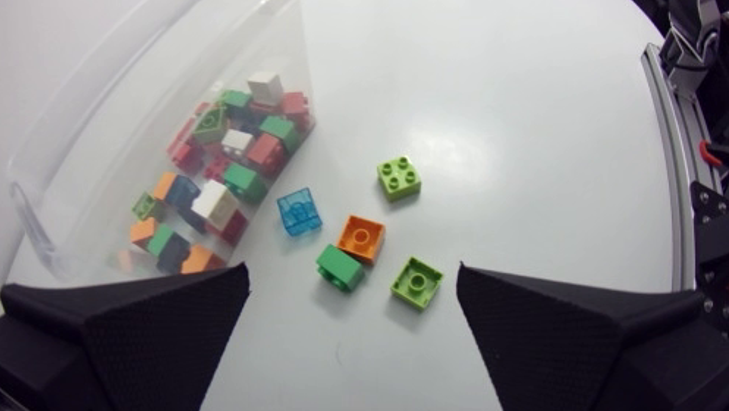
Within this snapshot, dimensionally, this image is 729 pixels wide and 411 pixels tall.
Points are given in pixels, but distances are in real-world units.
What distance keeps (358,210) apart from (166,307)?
25.2 centimetres

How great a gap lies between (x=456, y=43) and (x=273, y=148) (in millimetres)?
288

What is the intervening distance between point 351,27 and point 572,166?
354 mm

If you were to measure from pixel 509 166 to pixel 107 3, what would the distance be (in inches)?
27.29

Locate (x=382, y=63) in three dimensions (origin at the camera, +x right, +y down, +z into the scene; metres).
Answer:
(0.023, -0.179, 0.394)

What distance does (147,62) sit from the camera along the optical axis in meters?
0.268

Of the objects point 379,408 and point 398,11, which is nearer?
point 379,408

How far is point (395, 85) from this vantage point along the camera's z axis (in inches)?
14.70

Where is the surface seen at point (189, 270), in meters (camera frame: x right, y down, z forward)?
(-0.145, 0.056, 0.247)

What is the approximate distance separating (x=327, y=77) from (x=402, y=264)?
0.825 ft

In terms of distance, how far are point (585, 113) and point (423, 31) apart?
0.248m

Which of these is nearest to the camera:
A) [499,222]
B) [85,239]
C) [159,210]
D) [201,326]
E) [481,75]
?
[201,326]

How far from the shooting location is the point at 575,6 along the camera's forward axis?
44.1 cm

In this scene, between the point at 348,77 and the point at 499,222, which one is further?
the point at 348,77

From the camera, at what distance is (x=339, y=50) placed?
41.5 centimetres

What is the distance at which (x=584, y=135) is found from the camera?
0.319 metres

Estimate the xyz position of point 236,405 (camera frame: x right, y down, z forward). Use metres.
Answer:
(-0.108, 0.176, 0.236)

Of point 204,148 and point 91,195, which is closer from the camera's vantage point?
point 91,195

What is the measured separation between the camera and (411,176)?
29.6 cm

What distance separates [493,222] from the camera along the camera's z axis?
0.946ft

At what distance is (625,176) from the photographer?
0.291 meters

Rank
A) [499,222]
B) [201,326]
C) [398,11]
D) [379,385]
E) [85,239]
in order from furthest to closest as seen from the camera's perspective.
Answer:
[398,11], [499,222], [379,385], [85,239], [201,326]

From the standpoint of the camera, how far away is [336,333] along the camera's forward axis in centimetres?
26.1
